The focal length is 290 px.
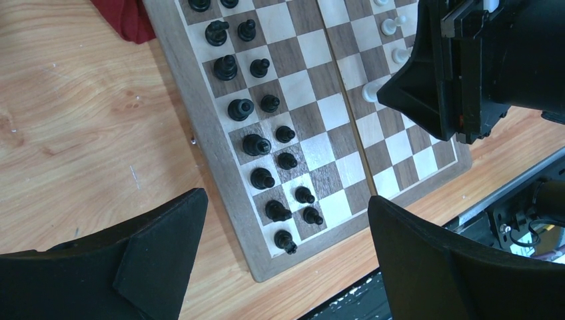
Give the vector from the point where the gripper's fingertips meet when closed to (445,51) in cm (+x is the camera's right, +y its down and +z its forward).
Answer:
(8.9, -8.1, 1.0)

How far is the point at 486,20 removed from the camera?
0.14m

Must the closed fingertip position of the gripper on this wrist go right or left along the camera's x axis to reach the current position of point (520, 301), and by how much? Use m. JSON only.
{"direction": "right", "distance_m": 0.044}

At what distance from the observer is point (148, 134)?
0.25m

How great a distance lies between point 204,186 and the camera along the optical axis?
0.27m

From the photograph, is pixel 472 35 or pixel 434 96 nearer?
pixel 472 35

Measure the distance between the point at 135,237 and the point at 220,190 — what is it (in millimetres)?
170

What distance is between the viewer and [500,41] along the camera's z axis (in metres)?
0.15

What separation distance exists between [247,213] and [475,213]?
328 mm

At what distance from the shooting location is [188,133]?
0.26 m

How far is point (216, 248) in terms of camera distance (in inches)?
11.06

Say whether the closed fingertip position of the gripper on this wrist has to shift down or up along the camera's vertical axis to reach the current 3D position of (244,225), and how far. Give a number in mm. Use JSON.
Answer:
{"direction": "down", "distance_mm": 39}

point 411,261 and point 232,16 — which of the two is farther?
point 232,16

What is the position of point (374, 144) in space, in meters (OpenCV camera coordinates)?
(0.091, -0.019, 0.299)

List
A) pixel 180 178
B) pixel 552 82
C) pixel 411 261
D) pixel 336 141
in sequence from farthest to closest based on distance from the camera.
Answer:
pixel 336 141 → pixel 180 178 → pixel 552 82 → pixel 411 261

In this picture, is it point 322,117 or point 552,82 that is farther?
point 322,117

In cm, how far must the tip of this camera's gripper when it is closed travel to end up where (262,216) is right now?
12.4

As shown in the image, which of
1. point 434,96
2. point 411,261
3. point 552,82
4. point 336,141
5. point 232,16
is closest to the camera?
point 411,261

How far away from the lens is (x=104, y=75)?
0.24 meters

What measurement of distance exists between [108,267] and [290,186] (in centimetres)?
20.9

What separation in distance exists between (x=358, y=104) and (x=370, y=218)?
17.1cm

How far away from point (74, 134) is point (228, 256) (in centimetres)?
17.3

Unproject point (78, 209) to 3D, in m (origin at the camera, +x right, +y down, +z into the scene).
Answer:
(-0.175, 0.039, 0.239)

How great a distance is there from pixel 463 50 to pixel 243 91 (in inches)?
6.53

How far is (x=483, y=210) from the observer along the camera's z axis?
402 mm

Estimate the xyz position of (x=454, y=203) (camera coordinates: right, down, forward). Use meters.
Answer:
(0.223, 0.053, 0.381)

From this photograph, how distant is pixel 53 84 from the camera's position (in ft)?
0.74
